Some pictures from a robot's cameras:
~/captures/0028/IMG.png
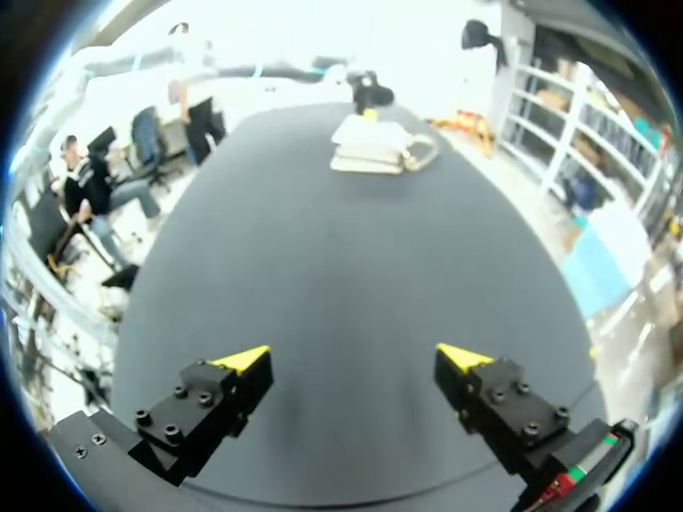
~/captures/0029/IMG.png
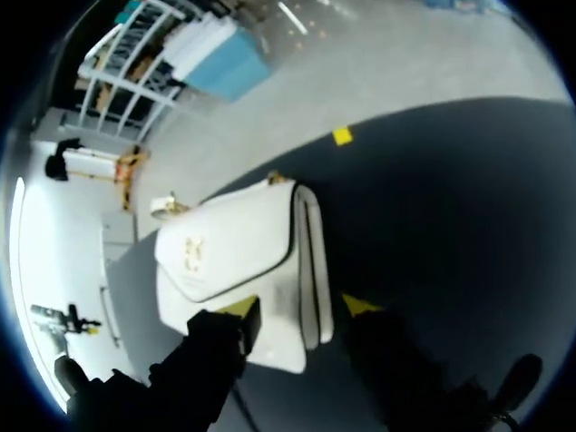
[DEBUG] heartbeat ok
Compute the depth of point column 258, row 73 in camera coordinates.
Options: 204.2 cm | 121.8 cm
121.8 cm
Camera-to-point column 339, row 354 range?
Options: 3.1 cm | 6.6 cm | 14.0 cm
14.0 cm
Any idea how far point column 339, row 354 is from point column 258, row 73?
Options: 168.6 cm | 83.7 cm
168.6 cm
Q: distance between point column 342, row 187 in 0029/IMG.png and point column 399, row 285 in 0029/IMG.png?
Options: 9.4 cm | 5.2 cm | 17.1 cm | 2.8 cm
9.4 cm
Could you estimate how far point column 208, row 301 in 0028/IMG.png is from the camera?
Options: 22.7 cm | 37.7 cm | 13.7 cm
22.7 cm
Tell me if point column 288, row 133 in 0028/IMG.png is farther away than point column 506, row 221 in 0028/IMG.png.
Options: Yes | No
Yes
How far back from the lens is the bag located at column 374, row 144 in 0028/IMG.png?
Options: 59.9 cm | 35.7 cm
35.7 cm
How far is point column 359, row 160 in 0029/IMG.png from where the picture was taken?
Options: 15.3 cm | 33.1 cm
15.3 cm
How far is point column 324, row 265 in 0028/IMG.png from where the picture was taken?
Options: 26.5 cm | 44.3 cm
26.5 cm
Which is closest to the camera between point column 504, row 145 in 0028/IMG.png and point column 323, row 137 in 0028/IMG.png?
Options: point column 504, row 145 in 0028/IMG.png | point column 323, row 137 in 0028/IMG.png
point column 323, row 137 in 0028/IMG.png
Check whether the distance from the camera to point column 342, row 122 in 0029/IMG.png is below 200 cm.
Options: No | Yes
Yes
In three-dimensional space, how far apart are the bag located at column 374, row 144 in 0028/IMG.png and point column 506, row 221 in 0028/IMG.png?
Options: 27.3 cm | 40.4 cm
27.3 cm
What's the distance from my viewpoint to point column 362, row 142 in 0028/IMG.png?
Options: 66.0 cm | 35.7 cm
35.7 cm
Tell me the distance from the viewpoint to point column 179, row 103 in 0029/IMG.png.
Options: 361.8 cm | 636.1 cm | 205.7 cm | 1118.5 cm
205.7 cm
